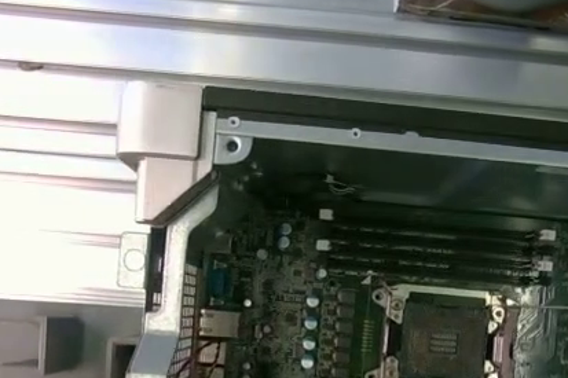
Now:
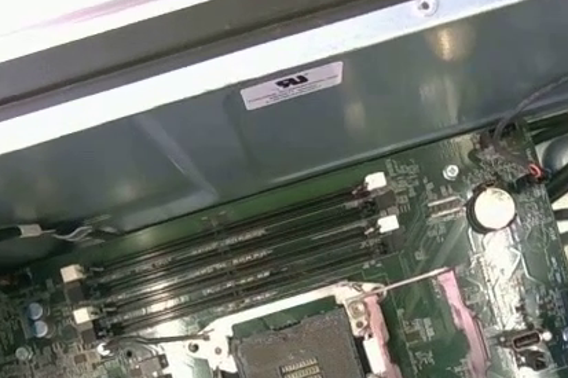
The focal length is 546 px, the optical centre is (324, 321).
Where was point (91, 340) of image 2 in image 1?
[320, 264]
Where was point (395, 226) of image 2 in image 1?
[549, 269]
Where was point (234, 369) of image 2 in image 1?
[400, 321]
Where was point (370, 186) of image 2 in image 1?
[542, 237]
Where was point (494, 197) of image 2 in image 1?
out of view
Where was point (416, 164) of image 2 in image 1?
out of view
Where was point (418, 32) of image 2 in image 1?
out of view
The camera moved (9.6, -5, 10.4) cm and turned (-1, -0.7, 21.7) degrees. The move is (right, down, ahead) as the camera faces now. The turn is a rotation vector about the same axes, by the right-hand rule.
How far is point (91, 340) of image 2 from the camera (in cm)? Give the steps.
In image 1: (320, 264)
Lens distortion: small
Without the rotation = (320, 264) rotated by (1, 0.7, -21.7) degrees = (304, 259)
Parallax in x = 304 - 91 = 213 px
Pixels from centre = 304 - 324 = -20 px
Depth = (focal length * move right - pixels from centre * move ahead) / parallax = (546 * 9.6 - (-20) * 10.4) / 213 = (5241.6 - (-208)) / 213 = 5449.6 / 213 = 25.6 cm
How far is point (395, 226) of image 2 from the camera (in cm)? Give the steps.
In image 1: (549, 269)
Lens distortion: small
Without the rotation = (549, 269) rotated by (1, 0.7, -21.7) degrees = (520, 178)
Parallax in x = 520 - 395 = 125 px
Pixels from centre = 520 - 324 = 196 px
Depth = (focal length * move right - pixels from centre * move ahead) / parallax = (546 * 9.6 - 196 * 10.4) / 125 = (5241.6 - 2038.4) / 125 = 3203.2 / 125 = 25.6 cm
